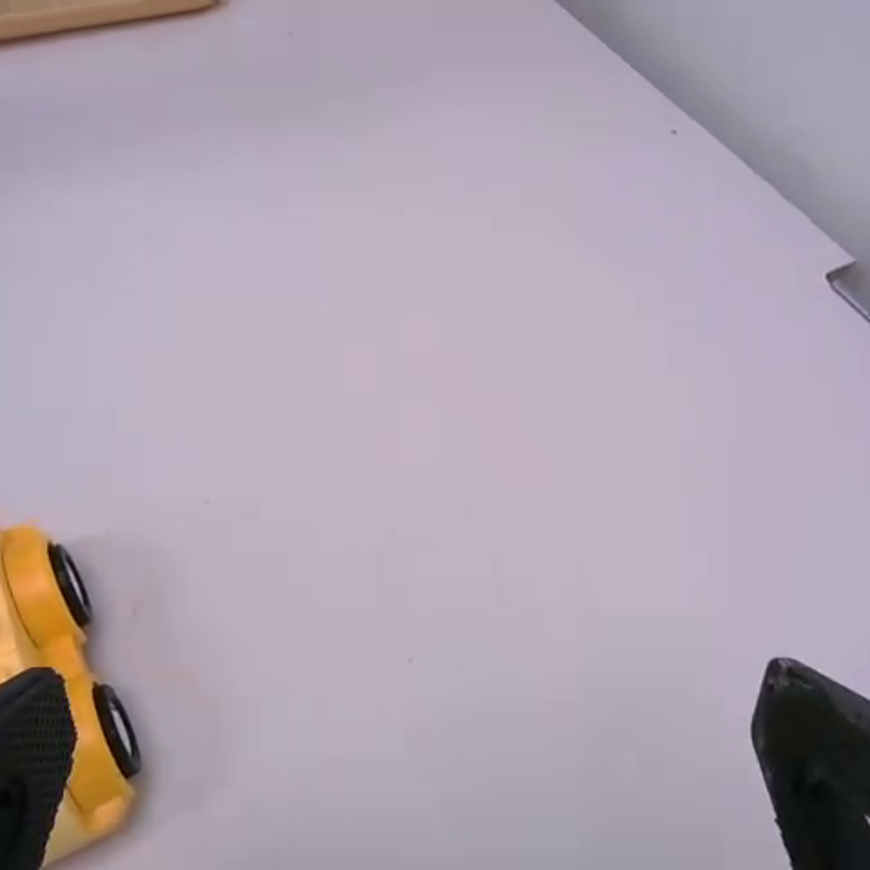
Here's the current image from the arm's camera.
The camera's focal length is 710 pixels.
The alignment correction needed for the black wheel @ 111,715 in the gripper's own frame is 8 cm left and 8 cm down.
The remaining forward travel before the fingers are even with the black wheel @ 111,715 is 7 cm.
